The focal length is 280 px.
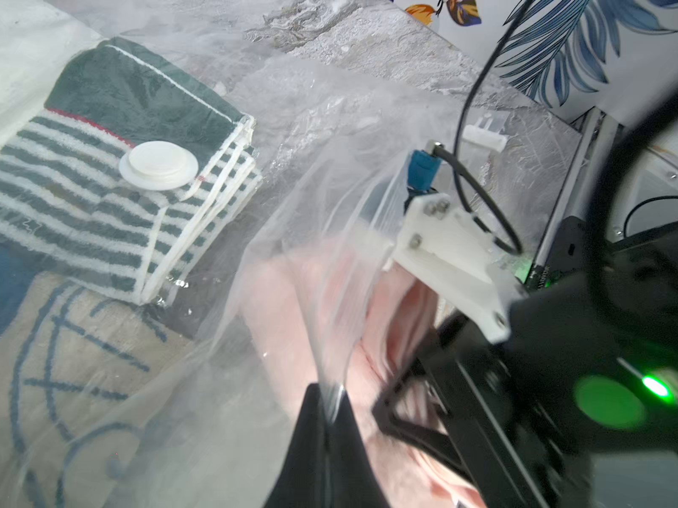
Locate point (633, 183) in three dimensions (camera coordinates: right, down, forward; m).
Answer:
(0.398, -0.090, 0.395)

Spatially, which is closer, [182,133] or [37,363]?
[37,363]

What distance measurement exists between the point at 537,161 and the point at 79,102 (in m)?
0.520

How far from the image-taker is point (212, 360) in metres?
0.236

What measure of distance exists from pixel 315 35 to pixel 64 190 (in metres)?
0.331

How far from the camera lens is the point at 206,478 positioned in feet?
0.703

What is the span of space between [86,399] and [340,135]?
1.059ft

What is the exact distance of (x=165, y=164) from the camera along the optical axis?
24.0 centimetres

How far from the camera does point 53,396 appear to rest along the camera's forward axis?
20.7cm

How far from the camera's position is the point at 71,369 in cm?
21.3

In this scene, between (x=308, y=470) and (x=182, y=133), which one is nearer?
(x=308, y=470)

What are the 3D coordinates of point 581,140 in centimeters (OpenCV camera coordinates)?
(34.2, -15.1, 40.8)

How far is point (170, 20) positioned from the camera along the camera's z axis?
32.9cm

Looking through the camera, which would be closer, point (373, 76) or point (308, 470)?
point (308, 470)

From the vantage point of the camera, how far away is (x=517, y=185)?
359mm

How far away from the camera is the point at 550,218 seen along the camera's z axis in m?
0.354

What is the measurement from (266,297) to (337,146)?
0.178 metres

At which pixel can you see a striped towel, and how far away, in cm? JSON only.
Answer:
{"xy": [104, 198], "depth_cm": 24.0}
